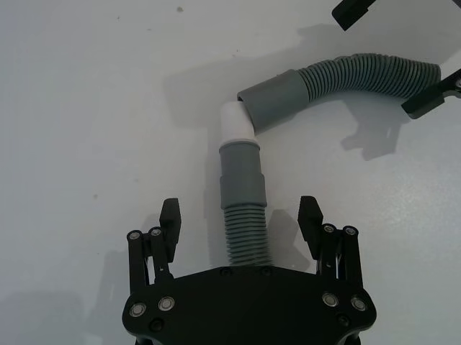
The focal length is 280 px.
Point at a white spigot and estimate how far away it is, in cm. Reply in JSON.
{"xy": [237, 121], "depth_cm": 14.3}
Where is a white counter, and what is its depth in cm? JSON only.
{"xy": [87, 108], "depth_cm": 15.5}
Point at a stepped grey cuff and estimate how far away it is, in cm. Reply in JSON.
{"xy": [241, 173], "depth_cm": 12.8}
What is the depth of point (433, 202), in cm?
15.7
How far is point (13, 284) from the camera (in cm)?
12.2
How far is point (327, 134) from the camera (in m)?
0.165
